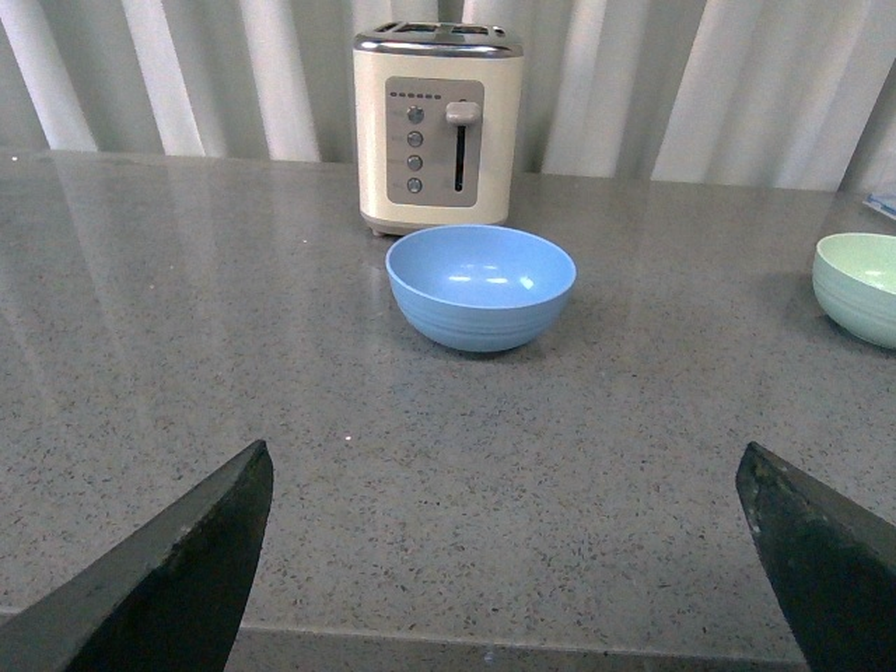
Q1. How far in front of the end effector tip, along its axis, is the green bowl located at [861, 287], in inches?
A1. 10.9

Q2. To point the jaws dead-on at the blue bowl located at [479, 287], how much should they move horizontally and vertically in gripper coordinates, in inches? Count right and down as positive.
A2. [0.7, 4.5]

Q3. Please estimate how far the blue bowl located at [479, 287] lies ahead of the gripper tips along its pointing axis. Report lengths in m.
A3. 0.332

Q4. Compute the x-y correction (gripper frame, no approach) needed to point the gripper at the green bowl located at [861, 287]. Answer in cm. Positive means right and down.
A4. [28.2, 9.0]

